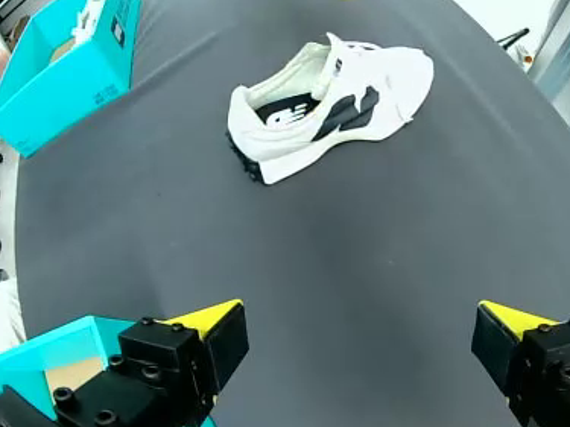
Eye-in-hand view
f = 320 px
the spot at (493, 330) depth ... 85 mm
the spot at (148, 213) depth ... 416 mm
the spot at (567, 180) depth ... 330 mm
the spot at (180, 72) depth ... 500 mm
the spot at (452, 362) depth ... 295 mm
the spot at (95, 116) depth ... 503 mm
